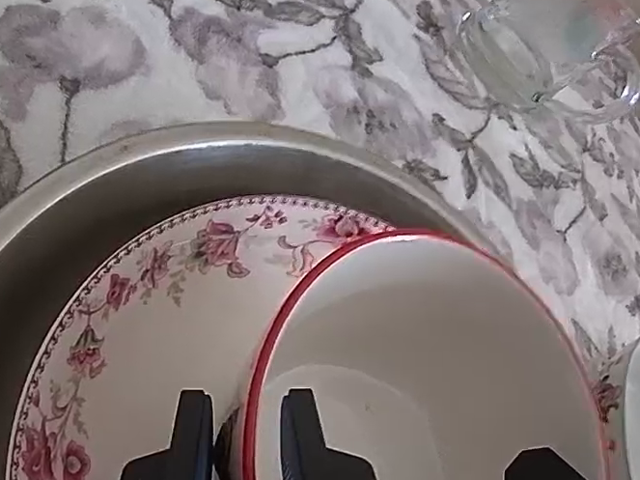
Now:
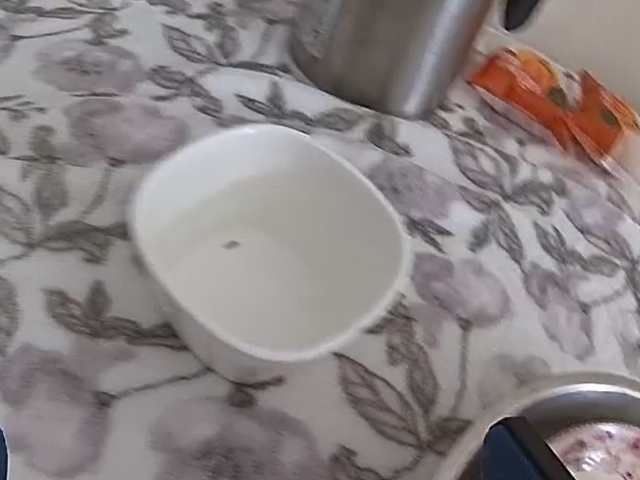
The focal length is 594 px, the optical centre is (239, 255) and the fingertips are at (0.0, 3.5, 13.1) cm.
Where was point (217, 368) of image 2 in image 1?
out of view
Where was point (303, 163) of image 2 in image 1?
out of view
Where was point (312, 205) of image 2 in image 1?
out of view
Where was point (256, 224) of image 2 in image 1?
out of view
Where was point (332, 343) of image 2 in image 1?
out of view
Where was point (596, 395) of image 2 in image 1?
[252, 153]
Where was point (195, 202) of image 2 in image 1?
out of view
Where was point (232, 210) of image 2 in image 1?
out of view
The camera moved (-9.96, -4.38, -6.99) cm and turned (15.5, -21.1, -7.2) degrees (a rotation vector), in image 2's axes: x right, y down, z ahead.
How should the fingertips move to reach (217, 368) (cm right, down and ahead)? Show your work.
In image 1: out of view, so can't triangulate
Depth by eye ≈ 26.4 cm
Right of the camera = (x − centre x) × depth ÷ focal length = (217 − 239) × 26.4 ÷ 594 = -1.0 cm
Down from the camera = (y − centre y) × depth ÷ focal length = (368 − 255) × 26.4 ÷ 594 = 5.0 cm
From the fingertips = (right, down, depth) − fingertips = (-1.0, 5.0, 26.4) − (0.0, 3.5, 13.1) = (-1.0, 1.5, 13.3) cm
Between the fingers? no
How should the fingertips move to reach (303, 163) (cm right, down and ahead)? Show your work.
In image 1: out of view, so can't triangulate
Depth by eye ≈ 28.4 cm
Right of the camera = (x − centre x) × depth ÷ focal length = (303 − 239) × 28.4 ÷ 594 = 3.1 cm
Down from the camera = (y − centre y) × depth ÷ focal length = (163 − 255) × 28.4 ÷ 594 = -4.4 cm
From the fingertips = (right, down, depth) − fingertips = (3.1, -4.4, 28.4) − (0.0, 3.5, 13.1) = (3.1, -7.9, 15.3) cm
Between the fingers? no
